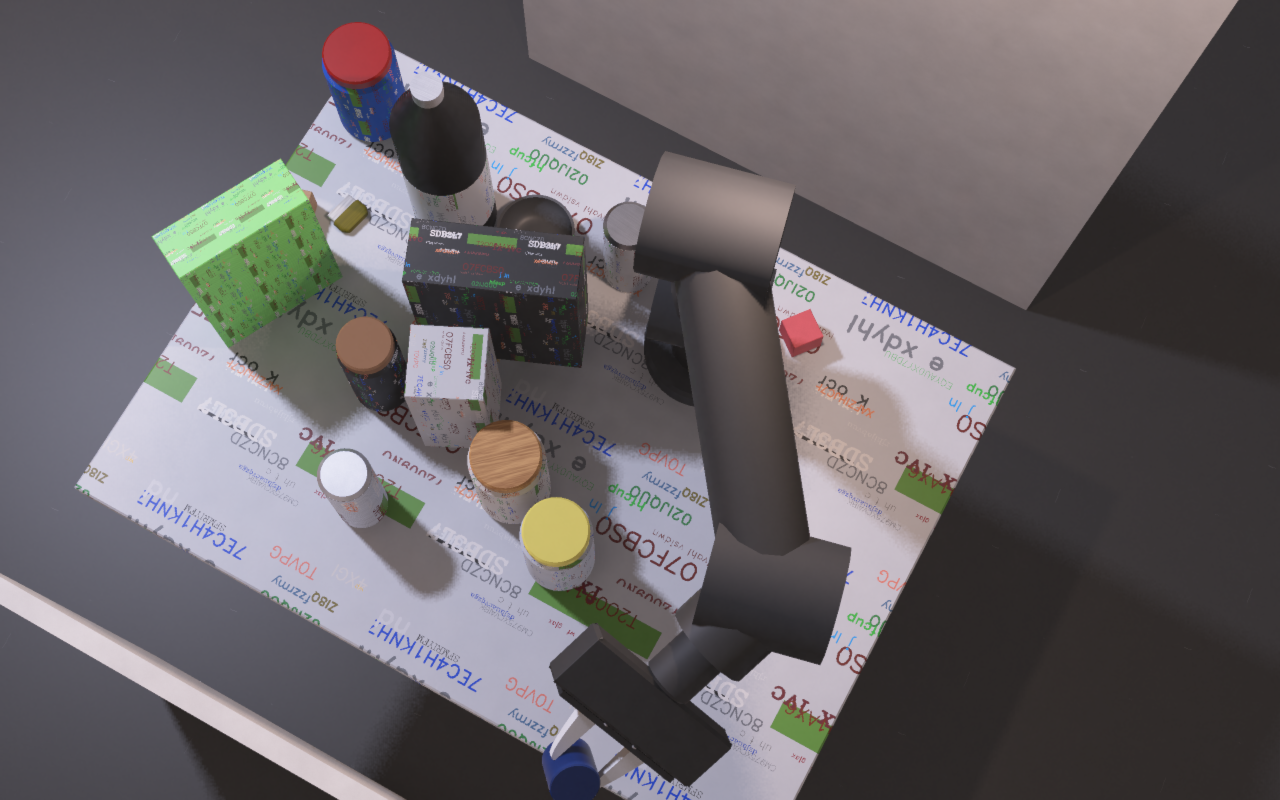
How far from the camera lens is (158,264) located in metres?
2.54

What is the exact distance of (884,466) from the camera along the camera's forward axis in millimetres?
1848

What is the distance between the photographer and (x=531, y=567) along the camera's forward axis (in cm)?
173.7

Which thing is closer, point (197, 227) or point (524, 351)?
point (197, 227)

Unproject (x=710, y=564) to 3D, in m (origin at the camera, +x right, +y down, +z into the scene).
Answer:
(0.055, 0.128, 1.369)

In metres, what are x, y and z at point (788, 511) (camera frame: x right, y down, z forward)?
(0.116, 0.087, 1.379)

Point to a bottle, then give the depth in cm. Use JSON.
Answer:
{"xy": [443, 152], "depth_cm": 167.6}

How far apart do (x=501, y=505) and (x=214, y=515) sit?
1.039 ft

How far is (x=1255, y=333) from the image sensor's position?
99.78 inches

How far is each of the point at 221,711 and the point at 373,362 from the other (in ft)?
1.23

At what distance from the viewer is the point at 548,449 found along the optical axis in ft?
6.07

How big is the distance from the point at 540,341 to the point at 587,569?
0.24m

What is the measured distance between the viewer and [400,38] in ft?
8.69

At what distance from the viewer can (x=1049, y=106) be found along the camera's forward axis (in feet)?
6.60

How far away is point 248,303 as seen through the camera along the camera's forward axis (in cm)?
180.9

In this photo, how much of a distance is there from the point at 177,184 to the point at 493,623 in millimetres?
1087

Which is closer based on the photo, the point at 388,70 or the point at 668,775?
the point at 668,775

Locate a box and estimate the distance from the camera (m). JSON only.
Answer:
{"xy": [501, 287], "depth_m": 1.664}

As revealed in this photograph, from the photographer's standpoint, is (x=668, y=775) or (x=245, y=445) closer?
(x=668, y=775)
